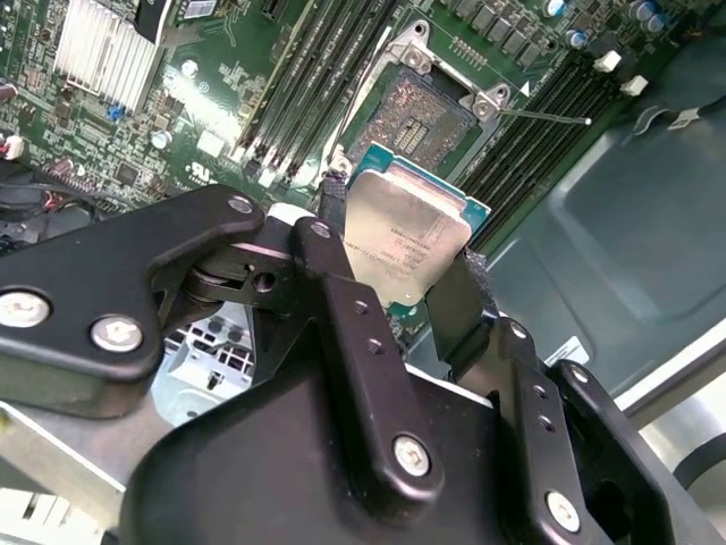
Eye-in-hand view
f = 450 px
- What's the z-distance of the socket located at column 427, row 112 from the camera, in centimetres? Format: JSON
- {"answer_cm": 25.0}
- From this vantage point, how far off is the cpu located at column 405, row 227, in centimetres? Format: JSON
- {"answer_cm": 14.4}
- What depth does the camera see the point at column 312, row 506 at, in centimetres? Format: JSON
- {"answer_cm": 5.7}
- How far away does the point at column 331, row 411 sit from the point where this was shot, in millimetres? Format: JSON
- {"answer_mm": 71}
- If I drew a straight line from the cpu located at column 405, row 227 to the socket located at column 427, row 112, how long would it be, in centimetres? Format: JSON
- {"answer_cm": 13.1}
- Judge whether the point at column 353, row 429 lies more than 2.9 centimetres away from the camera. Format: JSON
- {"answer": true}
